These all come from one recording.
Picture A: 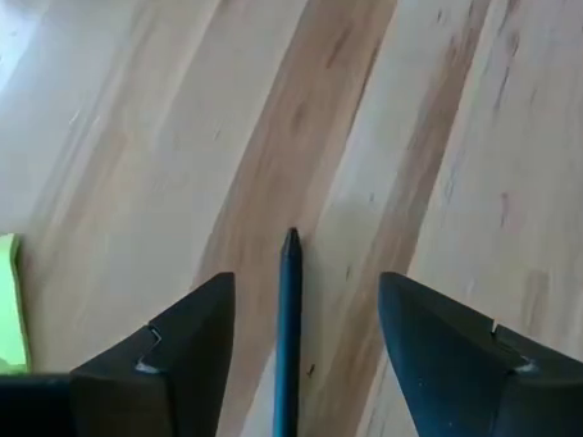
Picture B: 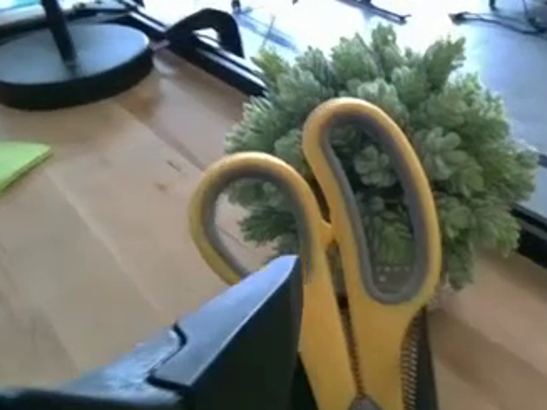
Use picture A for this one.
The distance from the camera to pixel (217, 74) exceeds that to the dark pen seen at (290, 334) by 0.033 metres.
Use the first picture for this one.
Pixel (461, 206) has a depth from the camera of 0.191 metres.
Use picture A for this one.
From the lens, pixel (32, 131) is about 0.207 metres away.
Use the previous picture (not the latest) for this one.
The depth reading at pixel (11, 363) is 0.175 metres.
